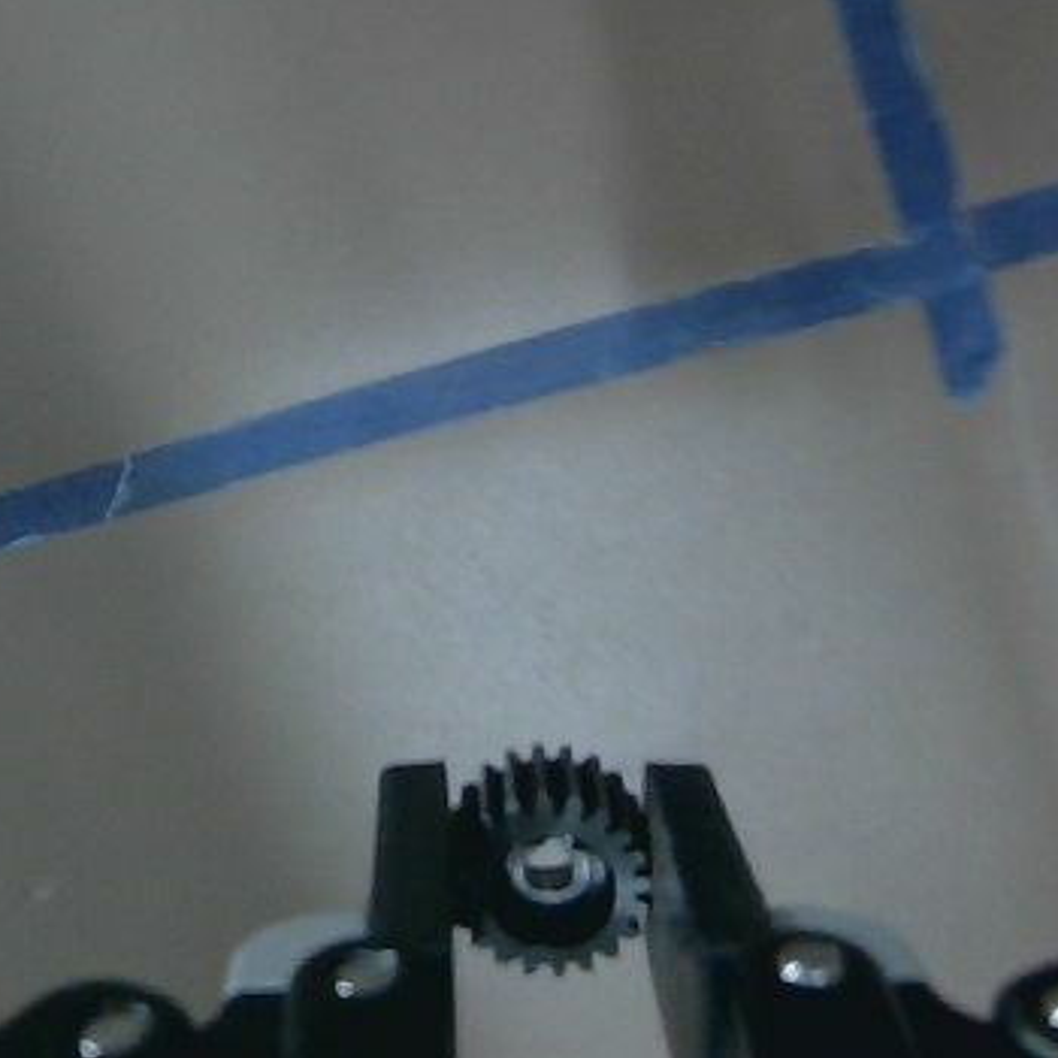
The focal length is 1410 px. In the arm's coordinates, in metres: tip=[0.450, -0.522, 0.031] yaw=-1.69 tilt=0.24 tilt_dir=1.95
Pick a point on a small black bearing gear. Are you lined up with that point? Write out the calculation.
Small black bearing gear: at (551, 847)
Going straight down, the gripper lands at: (544, 853)
Offset right in the image: about 0.003 m
Offset up in the image: about 0.011 m
Image right, in the arm's axes = (cos(yaw), sin(yaw)) = (cos(-1.69), sin(-1.69)) = (-0.119, -0.993)
Image up, in the arm's axes = (-sin(yaw), cos(yaw)) = (0.993, -0.119)
Move = offset right * image right + offset up * image up = 0.003 * (-0.119, -0.993) + 0.011 * (0.993, -0.119) = (0.011, -0.004) m
Goal = tip + move = (0.450, -0.522) + (0.011, -0.004) = (0.461, -0.526) m
Distance to move = sqrt(0.011^2 + (-0.004)^2) = 0.012 m
Lined up (within 0.02 m)? 0.012 < 0.02, so yes
